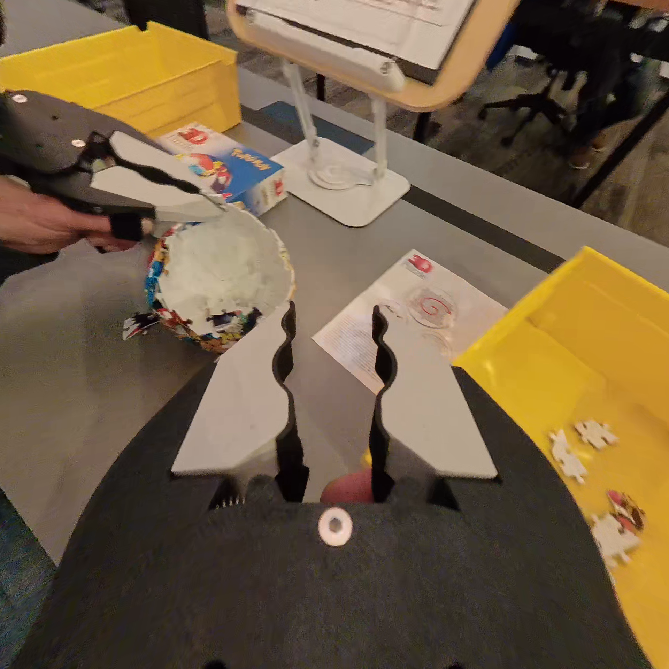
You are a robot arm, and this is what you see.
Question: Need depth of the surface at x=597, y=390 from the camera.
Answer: That's 309 mm.

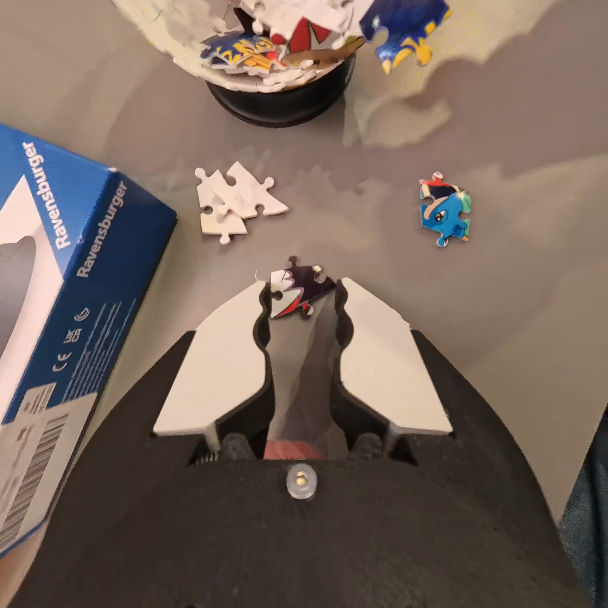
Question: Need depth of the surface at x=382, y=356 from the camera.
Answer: That's 81 mm.

